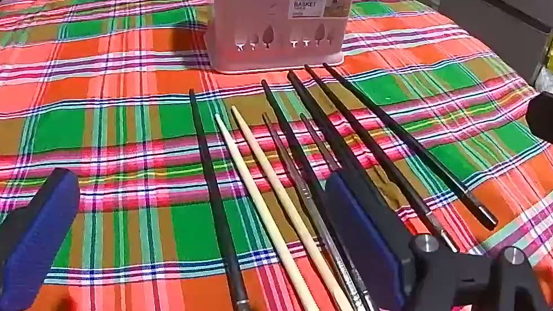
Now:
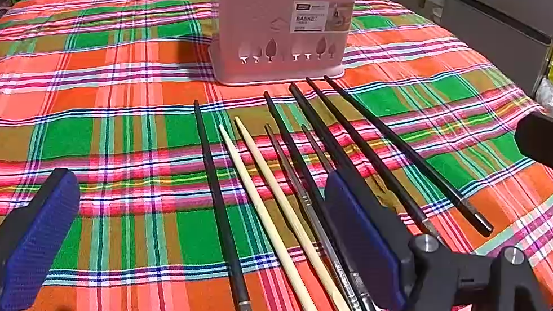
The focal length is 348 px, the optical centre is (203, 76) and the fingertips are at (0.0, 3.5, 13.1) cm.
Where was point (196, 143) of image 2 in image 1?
[192, 133]
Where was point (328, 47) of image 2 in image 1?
[327, 33]
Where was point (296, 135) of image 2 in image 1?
[295, 125]
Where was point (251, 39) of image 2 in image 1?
[248, 25]
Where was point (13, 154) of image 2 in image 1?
[4, 148]
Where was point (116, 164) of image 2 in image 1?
[110, 157]
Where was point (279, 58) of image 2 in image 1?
[276, 45]
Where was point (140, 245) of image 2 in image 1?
[134, 241]
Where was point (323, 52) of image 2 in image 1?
[322, 38]
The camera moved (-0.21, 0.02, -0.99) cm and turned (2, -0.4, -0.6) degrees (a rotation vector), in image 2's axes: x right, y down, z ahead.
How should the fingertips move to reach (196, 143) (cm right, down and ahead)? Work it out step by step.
Match in image 1: (192, 133)
Lens distortion: small
Corrected for the turn = (192, 133) rotated by (-2, 0.4, 0.6) degrees = (194, 145)
Parallax in x = 194 − 196 = -2 px, too small to triangulate
Depth by eye ≈ 28.4 cm
Right of the camera = (x − centre x) × depth / focal length = (196 − 203) × 28.4 / 348 = -0.6 cm
Down from the camera = (y − centre y) × depth / focal length = (143 − 76) × 28.4 / 348 = 5.5 cm
From the fingertips = (right, down, depth) − fingertips = (-0.6, 5.5, 28.4) − (0.0, 3.5, 13.1) = (-0.6, 2.0, 15.3) cm
Between the fingers? no
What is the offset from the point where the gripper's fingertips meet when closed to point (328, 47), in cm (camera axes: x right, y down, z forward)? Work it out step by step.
Match in image 1: (327, 33)
Lens distortion: small
Corrected for the turn = (327, 33) rotated by (-2, 0.4, 0.6) degrees = (330, 47)
Parallax in x = 330 − 328 = 2 px, too small to triangulate
Depth by eye ≈ 35.4 cm
Right of the camera ≈ 13.3 cm
Down from the camera ≈ -3.2 cm
From the fingertips = (right, down, depth) − fingertips = (13.3, -3.2, 35.4) − (0.0, 3.5, 13.1) = (13.3, -6.7, 22.3) cm
Between the fingers? no
